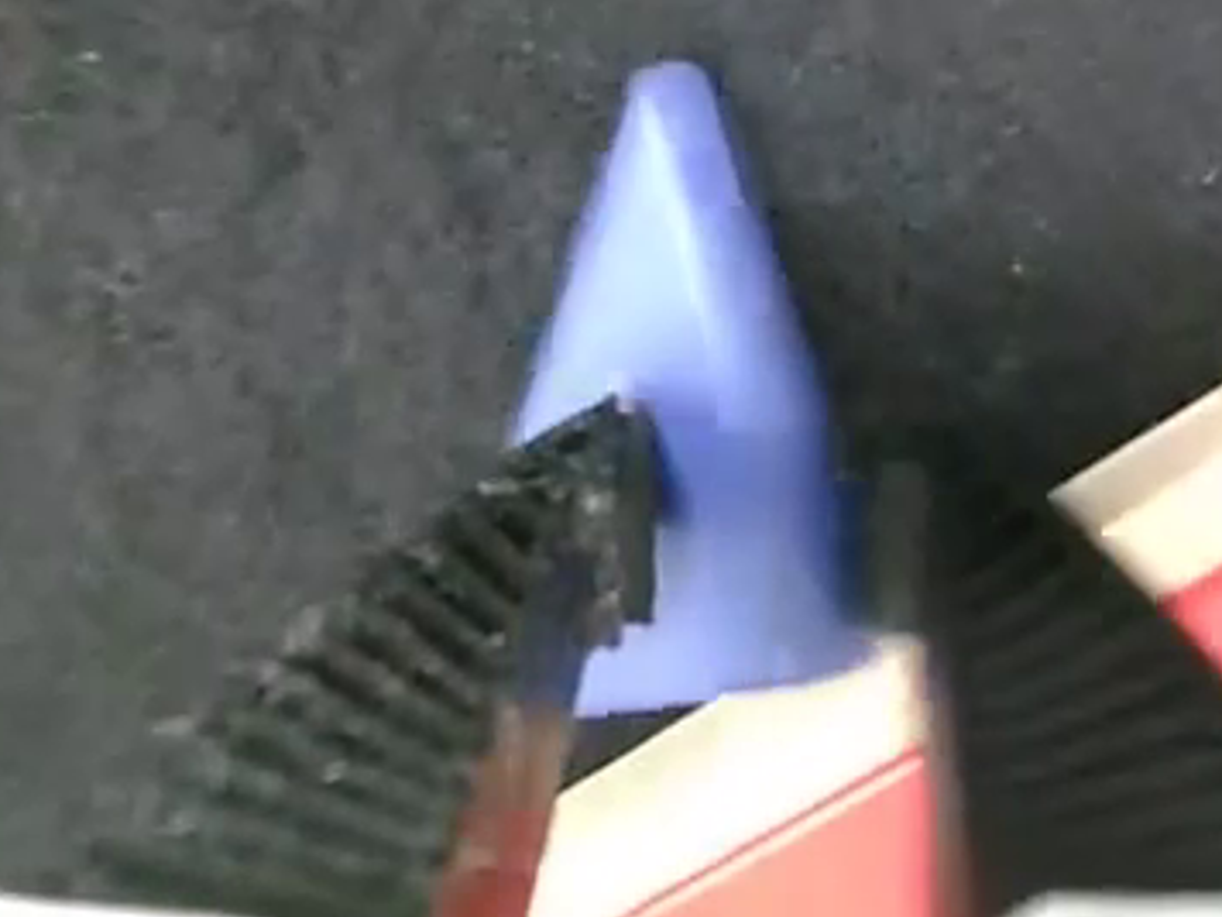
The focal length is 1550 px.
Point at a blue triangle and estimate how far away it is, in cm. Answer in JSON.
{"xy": [677, 321], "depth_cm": 12.3}
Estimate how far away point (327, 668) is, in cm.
9.8
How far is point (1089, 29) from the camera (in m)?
0.118
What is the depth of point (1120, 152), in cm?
12.2
